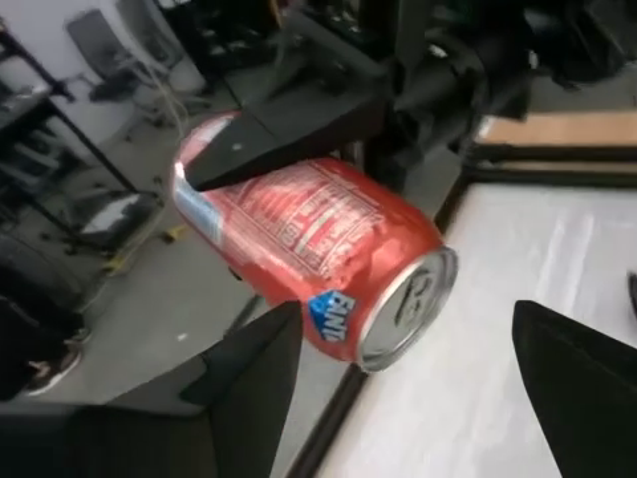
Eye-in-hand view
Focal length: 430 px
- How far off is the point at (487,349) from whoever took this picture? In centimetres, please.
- 42.8 cm.
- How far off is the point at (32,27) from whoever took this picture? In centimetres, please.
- 341.9 cm.
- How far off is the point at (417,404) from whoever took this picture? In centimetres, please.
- 42.3 cm.
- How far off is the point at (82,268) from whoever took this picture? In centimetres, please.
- 306.0 cm.
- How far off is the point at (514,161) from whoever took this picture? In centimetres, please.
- 61.1 cm.
